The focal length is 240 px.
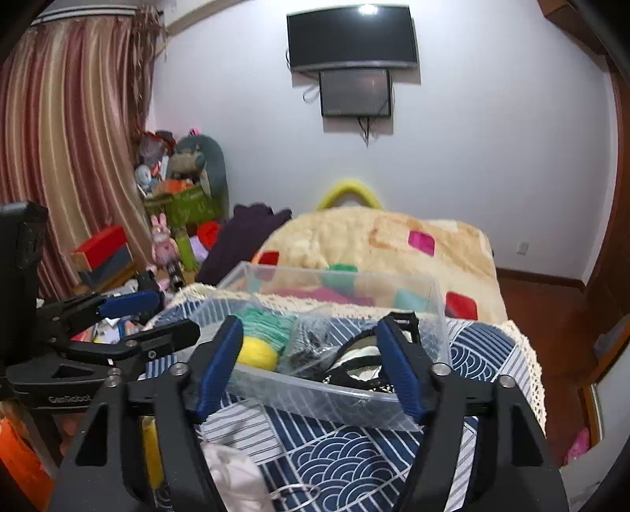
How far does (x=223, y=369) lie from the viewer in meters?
0.08

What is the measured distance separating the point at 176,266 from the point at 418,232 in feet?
3.15

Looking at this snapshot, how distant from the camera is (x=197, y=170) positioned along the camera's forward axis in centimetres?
149.2

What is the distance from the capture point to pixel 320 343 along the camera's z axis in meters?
0.22

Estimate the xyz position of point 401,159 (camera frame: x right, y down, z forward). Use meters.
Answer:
(0.538, -0.588, 1.251)

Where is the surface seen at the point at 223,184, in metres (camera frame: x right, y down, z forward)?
(-0.599, -0.541, 1.593)

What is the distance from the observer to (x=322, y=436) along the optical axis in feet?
0.59

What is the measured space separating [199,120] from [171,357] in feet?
5.92

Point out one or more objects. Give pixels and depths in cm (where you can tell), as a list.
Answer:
- clear plastic bin (315, 390)
- yellow fuzzy ball toy (258, 353): 20.6 cm
- bagged grey glove (307, 347): 22.3 cm
- green knit glove (268, 321): 27.9 cm
- beige blanket (374, 244): 64.5 cm

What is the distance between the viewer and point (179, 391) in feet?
0.20

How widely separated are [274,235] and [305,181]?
886mm

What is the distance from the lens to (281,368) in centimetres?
21.9

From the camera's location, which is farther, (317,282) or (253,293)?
(253,293)

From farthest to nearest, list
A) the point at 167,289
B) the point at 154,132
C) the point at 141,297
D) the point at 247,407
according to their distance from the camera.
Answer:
1. the point at 154,132
2. the point at 167,289
3. the point at 247,407
4. the point at 141,297

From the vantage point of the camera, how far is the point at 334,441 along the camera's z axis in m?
0.17

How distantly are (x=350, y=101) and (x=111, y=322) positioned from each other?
147.9 centimetres

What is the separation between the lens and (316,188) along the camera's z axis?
151.7 cm

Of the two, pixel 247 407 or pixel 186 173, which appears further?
pixel 186 173
